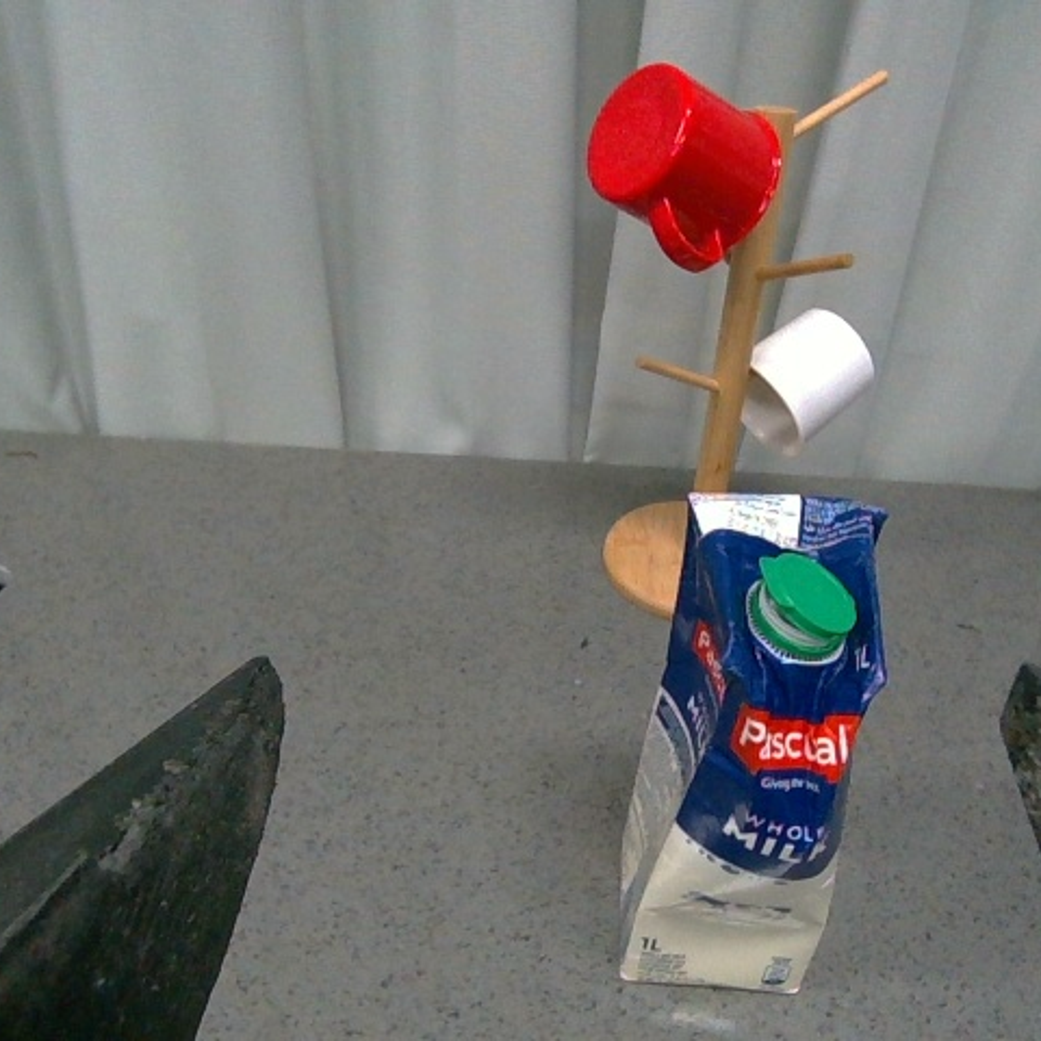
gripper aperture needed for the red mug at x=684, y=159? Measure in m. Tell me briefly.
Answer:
roughly 0.093 m
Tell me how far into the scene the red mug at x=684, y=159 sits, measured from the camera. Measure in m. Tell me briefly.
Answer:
Close to 0.388 m.
